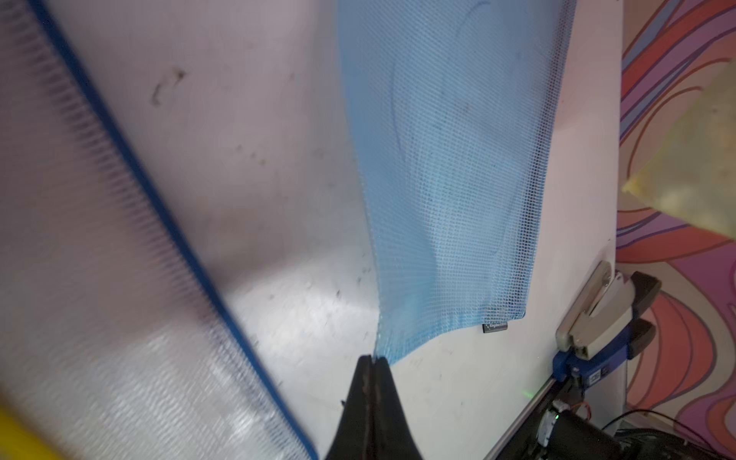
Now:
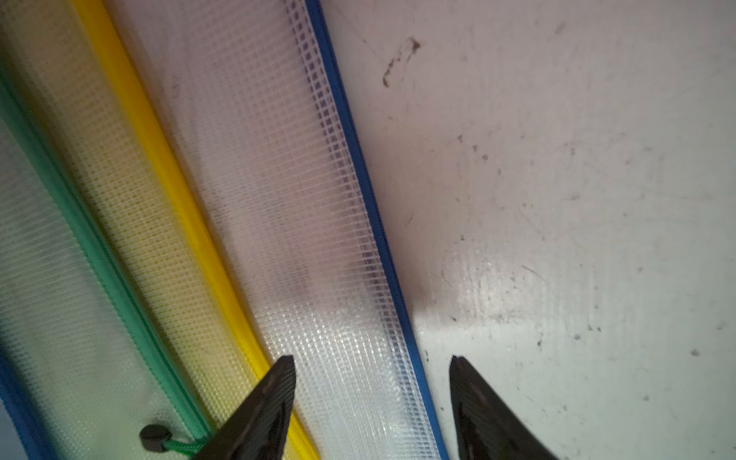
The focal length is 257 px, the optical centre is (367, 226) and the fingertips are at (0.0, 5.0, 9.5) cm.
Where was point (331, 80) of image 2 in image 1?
[90, 97]
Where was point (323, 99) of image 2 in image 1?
[85, 120]
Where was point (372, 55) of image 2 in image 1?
[135, 77]
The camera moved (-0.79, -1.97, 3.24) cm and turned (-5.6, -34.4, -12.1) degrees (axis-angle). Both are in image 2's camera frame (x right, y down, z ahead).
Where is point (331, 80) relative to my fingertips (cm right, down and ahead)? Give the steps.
Same point in image 1: (90, 97)
Lens distortion: small
Without the rotation = (90, 97) rotated by (5.6, 34.4, 12.1) degrees = (326, 80)
Shift in x = 326 - 331 = -5 px, too small to triangulate
Depth by eye ~ 8.9 cm
Right of the camera ~ -1.3 cm
Down from the camera ~ -4.8 cm
From the fingertips = (right, down, depth) - fingertips = (-1.3, -4.8, 8.9) - (0.0, 5.0, 9.5) = (-1.3, -9.8, -0.6) cm
Between the fingers? no
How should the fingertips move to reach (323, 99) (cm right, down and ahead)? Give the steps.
Same point in image 1: (85, 120)
Lens distortion: small
Without the rotation = (85, 120) rotated by (5.6, 34.4, 12.1) degrees = (321, 98)
Shift in x = 321 - 323 = -2 px, too small to triangulate
Depth by eye ~ 9.1 cm
Right of the camera ~ -1.6 cm
Down from the camera ~ -4.2 cm
From the fingertips = (right, down, depth) - fingertips = (-1.6, -4.2, 9.1) - (0.0, 5.0, 9.5) = (-1.6, -9.2, -0.4) cm
Between the fingers? no
